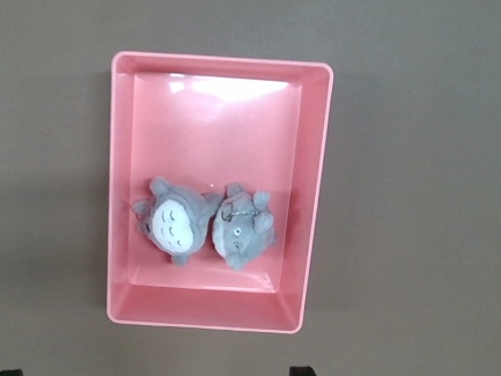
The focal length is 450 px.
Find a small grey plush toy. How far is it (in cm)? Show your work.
Pixel: (175, 219)
Opposite edges: (158, 247), (184, 186)
Apparent span = √((184 − 158)² + (247 − 186)²) = 66 px
Physical span ≈ 8.4 cm
Distance = focal length × physical span / apparent span = 450 × 8.4 / 66 = 57.3 cm
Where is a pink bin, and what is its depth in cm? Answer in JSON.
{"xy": [205, 123], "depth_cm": 59.5}
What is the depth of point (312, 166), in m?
0.532
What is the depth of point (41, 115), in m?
0.597
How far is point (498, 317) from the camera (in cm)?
64.8
